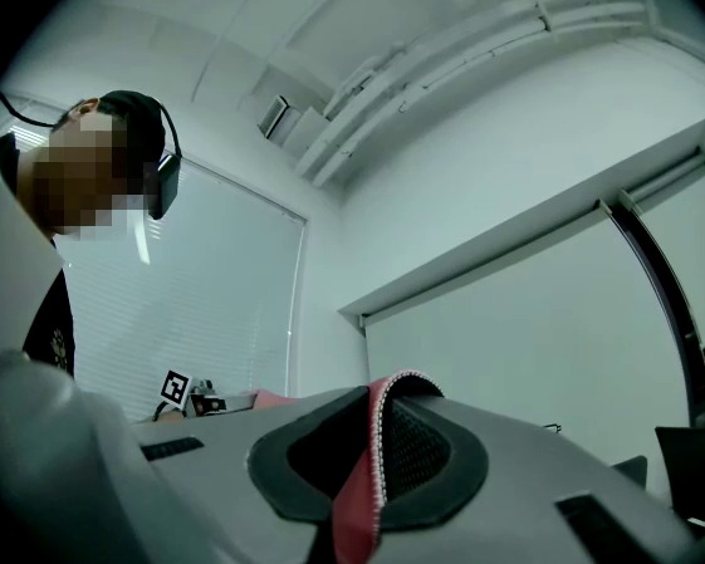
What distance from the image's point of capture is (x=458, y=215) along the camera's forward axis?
27.17 inches

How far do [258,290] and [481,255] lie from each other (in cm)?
100.0

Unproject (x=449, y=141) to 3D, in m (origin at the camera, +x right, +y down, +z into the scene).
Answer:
(0.534, -0.829, 0.881)

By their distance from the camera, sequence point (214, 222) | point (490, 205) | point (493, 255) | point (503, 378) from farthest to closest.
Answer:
point (214, 222) → point (493, 255) → point (490, 205) → point (503, 378)

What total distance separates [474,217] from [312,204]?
1.111 meters

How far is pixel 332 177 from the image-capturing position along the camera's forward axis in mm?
1744

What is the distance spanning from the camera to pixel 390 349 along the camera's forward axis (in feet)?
2.971

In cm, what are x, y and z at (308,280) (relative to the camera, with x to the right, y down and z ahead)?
(-24.5, -0.8, 105.4)

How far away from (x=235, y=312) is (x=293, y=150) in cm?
140.9

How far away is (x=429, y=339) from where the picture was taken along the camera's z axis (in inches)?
30.10

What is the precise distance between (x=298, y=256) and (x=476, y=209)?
0.945 meters

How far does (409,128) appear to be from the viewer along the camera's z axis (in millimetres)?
1290

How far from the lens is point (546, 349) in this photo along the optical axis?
41.1cm

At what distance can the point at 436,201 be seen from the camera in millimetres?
805

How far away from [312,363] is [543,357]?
3.053ft

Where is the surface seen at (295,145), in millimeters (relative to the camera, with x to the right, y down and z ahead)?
(-491, -1140, 1400)

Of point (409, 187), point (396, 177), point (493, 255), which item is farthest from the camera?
point (396, 177)

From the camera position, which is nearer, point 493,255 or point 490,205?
point 490,205

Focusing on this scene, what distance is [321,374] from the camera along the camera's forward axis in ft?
2.784

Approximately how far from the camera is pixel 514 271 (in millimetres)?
574

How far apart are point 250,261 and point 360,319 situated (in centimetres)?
68.0

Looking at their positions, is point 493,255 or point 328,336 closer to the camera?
point 493,255

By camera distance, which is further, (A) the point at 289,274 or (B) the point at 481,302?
(A) the point at 289,274
